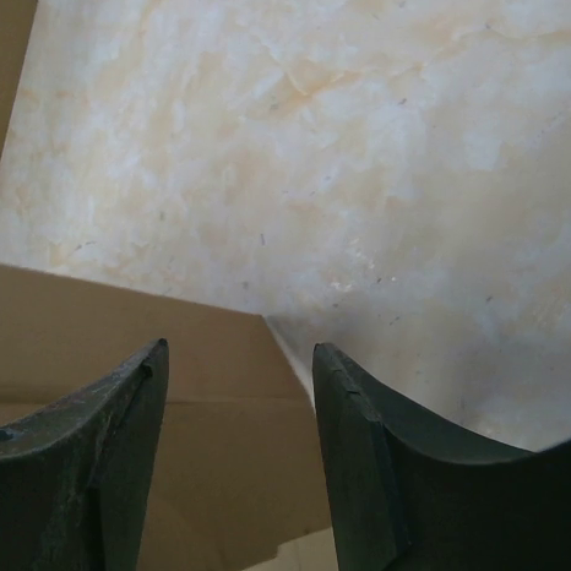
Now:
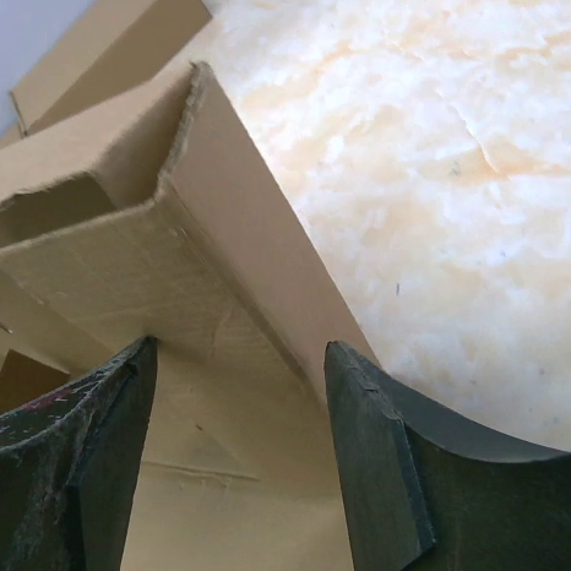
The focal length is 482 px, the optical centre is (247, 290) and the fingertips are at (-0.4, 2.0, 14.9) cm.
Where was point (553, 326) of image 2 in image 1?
[378, 235]
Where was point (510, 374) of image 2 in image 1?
[358, 290]
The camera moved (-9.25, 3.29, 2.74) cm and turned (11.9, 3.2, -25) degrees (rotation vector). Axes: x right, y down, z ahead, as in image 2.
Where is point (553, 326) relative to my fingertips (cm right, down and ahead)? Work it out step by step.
Match in image 1: (378, 235)
Lens distortion: small
Corrected for the turn = (378, 235) rotated by (-11.9, -3.2, 25) degrees = (341, 387)
Parallax in x = 341 − 553 = -212 px
Pixels from centre = 341 − 247 = 94 px
Depth = (focal length × move right − pixels from centre × move ahead) / parallax = (482 × (-9.25) − 94 × 2.74) / (-212) = (-4458.5 − 257.56) / (-212) = -4716.06 / (-212) = 22.2 cm
Right of the camera = (x − centre x) × depth / focal length = (553 − 247) × 22.2 / 482 = 14.1 cm
Down from the camera = (y − centre y) × depth / focal length = (326 − 290) × 22.2 / 482 = 1.7 cm
From the fingertips = (right, down, depth) − fingertips = (14.1, 1.7, 22.2) − (-0.4, 2.0, 14.9) = (14.5, -0.3, 7.3) cm
Between the fingers? no
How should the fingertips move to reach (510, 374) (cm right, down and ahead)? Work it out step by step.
Match in image 1: (358, 290)
Lens distortion: small
Corrected for the turn = (358, 290) rotated by (-11.9, -3.2, 25) degrees = (301, 431)
Parallax in x = 301 − 510 = -209 px
Pixels from centre = 301 − 247 = 54 px
Depth = (focal length × move right − pixels from centre × move ahead) / parallax = (482 × (-9.25) − 54 × 2.74) / (-209) = (-4458.5 − 147.96) / (-209) = -4606.46 / (-209) = 22.0 cm
Right of the camera = (x − centre x) × depth / focal length = (510 − 247) × 22.0 / 482 = 12.0 cm
Down from the camera = (y − centre y) × depth / focal length = (374 − 290) × 22.0 / 482 = 3.8 cm
From the fingertips = (right, down, depth) − fingertips = (12.0, 3.8, 22.0) − (-0.4, 2.0, 14.9) = (12.4, 1.8, 7.1) cm
Between the fingers? no
